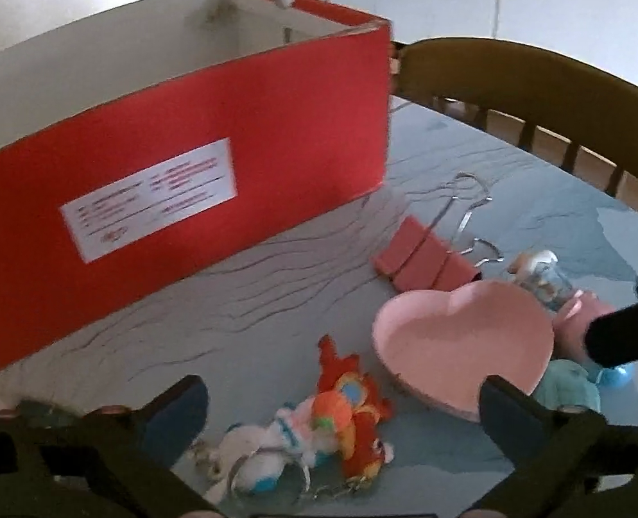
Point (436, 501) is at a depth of 5.9 in.
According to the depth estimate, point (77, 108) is 12.9 in from the camera.
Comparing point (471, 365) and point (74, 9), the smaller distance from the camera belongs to point (471, 365).
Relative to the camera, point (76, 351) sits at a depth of 8.1 in.
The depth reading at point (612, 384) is 6.6 in.
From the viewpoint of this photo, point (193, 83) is 6.8 in away.
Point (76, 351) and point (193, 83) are 5.3 in apart.
